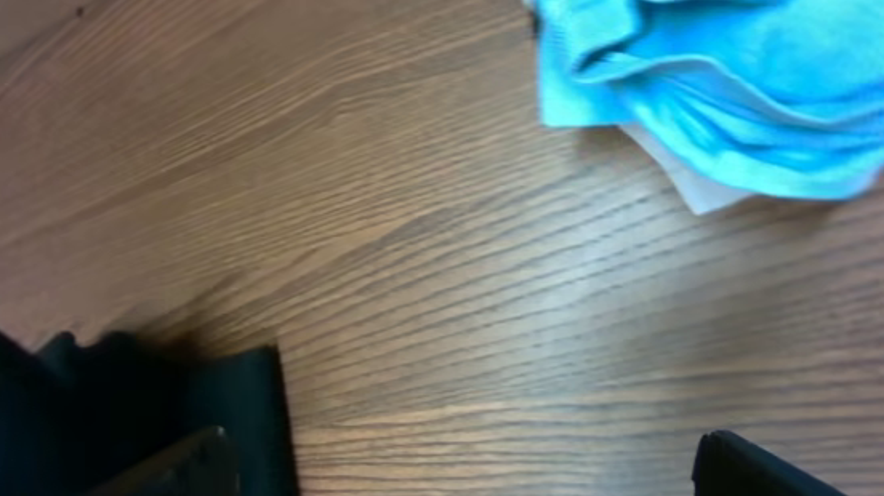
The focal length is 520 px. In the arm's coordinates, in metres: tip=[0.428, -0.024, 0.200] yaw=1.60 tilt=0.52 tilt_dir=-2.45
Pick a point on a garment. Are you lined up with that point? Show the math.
Garment: at (755, 69)
Going straight down, the gripper lands at: (590, 320)
Error right in the image ≈ 0.062 m
Error up in the image ≈ 0.095 m
Image right, in the arm's axes = (cos(yaw), sin(yaw)) = (cos(1.60), sin(1.60)) = (-0.029, 1.000)
Image up, in the arm's axes = (-sin(yaw), cos(yaw)) = (-1.000, -0.029)
Move = error right · image right + error up · image up = 0.062 · (-0.029, 1.000) + 0.095 · (-1.000, -0.029) = (-0.097, 0.059) m
Target = tip + move = (0.428, -0.024) + (-0.097, 0.059) = (0.331, 0.035) m
Distance to move = √((-0.097)² + 0.059²) = 0.114 m
Lined up (within 0.02 m)? 0.114 ≥ 0.02, so no
